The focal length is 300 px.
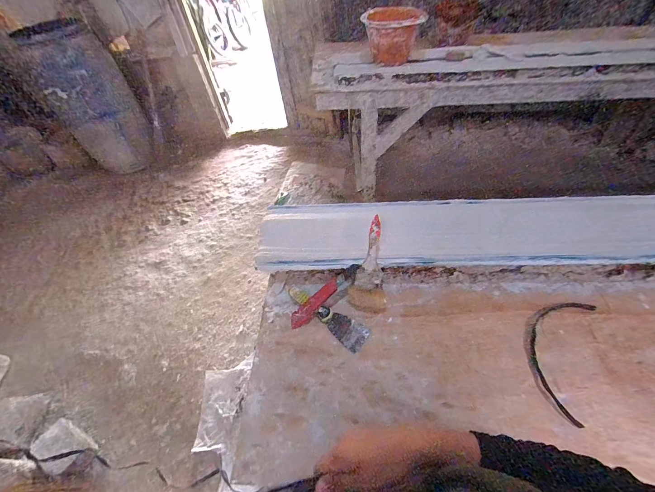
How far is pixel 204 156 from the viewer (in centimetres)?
241.2

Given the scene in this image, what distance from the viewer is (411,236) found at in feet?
2.370

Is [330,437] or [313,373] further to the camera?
[313,373]

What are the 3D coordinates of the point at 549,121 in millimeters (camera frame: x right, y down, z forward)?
(1169, -655, 1581)

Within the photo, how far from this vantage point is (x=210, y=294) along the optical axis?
1.667 meters

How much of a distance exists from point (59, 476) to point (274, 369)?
4.188ft

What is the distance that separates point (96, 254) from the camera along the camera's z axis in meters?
1.877

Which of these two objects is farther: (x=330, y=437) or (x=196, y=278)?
(x=196, y=278)

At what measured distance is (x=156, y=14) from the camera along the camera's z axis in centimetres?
182.5

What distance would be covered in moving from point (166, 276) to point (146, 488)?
99.3 cm

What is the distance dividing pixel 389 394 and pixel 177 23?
2.343m

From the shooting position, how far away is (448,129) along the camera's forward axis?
5.060 feet

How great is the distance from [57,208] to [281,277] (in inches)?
93.92

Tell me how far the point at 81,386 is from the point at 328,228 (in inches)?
60.34

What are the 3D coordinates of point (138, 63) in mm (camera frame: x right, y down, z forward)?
(-1266, -1220, 2010)

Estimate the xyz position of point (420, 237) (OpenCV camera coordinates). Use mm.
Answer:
(225, -21, 725)

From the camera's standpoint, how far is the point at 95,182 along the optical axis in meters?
2.284

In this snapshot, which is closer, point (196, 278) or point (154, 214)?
point (196, 278)

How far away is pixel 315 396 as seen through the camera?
1.802 ft

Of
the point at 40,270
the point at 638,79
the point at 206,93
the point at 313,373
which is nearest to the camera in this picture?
the point at 313,373

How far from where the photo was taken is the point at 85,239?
1.954m

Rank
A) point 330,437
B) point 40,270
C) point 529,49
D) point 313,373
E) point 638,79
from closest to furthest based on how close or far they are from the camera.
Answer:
1. point 330,437
2. point 313,373
3. point 529,49
4. point 638,79
5. point 40,270

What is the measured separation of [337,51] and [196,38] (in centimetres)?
115.3
